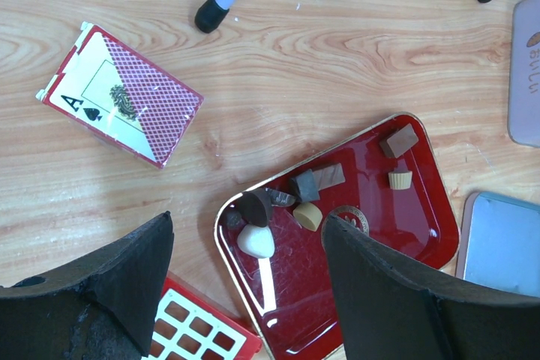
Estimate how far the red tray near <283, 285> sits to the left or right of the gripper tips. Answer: 3.1 cm right
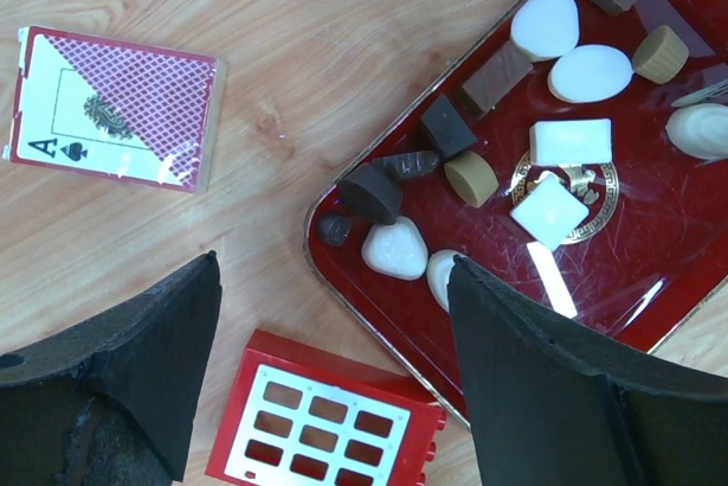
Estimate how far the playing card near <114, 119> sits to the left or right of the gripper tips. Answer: 10.4 cm left
